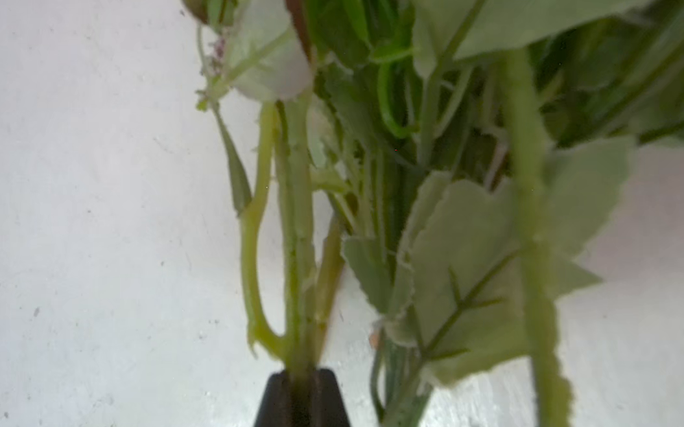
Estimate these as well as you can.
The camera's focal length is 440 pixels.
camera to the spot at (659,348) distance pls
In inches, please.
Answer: 5.1 in
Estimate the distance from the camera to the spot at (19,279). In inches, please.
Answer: 6.5 in
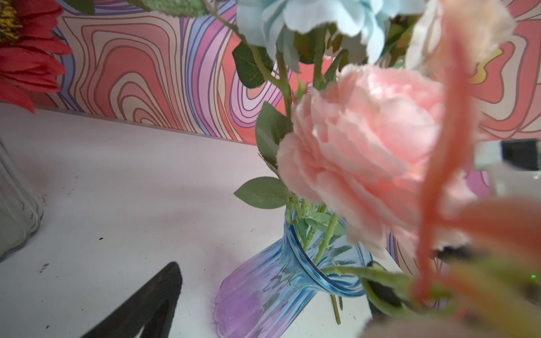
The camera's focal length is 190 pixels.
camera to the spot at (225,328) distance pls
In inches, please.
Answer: 10.2 in
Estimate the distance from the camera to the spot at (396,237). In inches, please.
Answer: 2.5 in
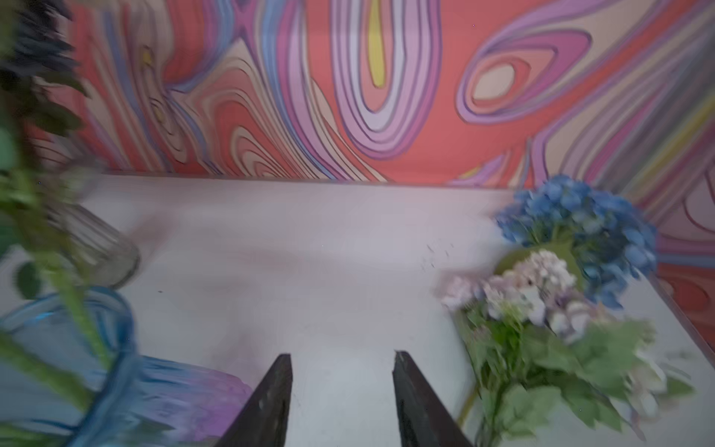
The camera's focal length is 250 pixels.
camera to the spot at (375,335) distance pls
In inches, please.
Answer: 13.2 in
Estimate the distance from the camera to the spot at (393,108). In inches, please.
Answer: 18.6 in
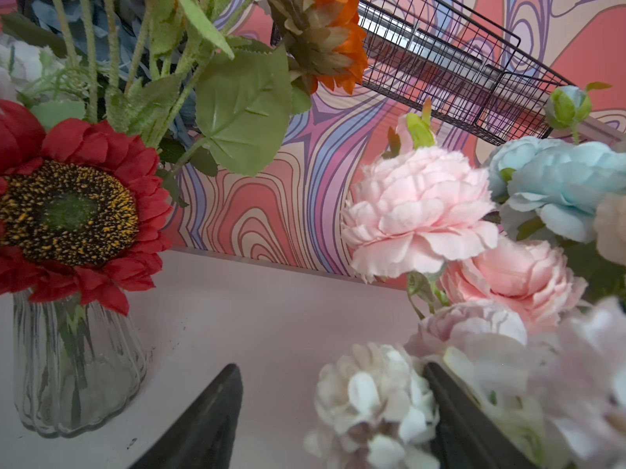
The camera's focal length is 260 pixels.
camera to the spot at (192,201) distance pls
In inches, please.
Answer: 21.1 in
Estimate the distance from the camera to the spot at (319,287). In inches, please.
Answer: 22.6 in
